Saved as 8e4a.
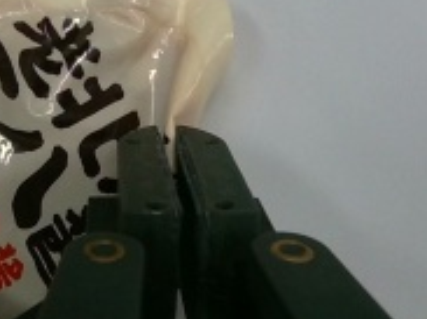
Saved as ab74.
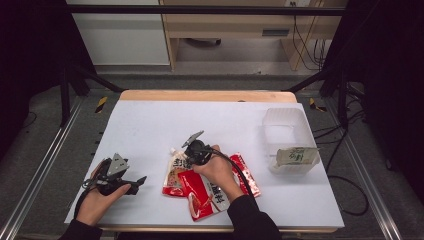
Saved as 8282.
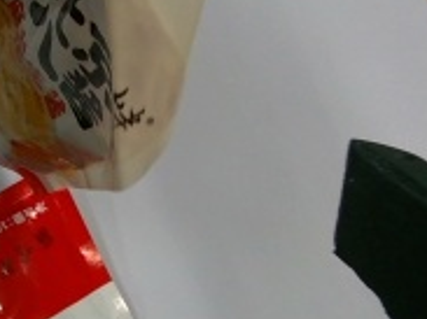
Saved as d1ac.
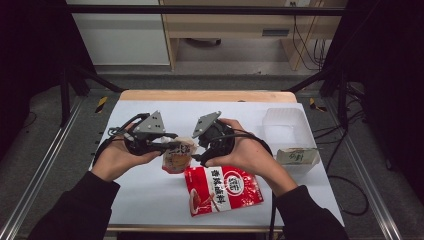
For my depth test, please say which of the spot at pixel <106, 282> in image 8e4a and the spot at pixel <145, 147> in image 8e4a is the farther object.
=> The spot at pixel <145, 147> in image 8e4a
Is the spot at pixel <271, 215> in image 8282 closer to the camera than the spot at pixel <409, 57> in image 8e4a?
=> No
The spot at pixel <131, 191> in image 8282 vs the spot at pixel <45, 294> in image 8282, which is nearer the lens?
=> The spot at pixel <45, 294> in image 8282
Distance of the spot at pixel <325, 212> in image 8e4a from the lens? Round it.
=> Approximately 5 in
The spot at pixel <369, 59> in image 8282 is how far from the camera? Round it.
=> Approximately 15 in
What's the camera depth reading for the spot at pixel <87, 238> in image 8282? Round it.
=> Approximately 10 in
